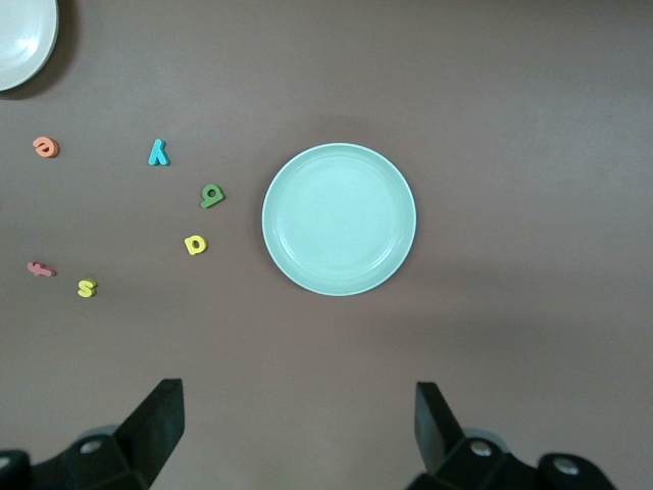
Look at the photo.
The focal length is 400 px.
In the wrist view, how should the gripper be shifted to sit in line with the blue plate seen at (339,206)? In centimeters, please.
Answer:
2.8 centimeters to the right / 7.0 centimeters up
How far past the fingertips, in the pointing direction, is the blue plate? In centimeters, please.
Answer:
37.3 centimeters
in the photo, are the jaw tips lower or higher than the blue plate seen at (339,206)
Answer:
lower
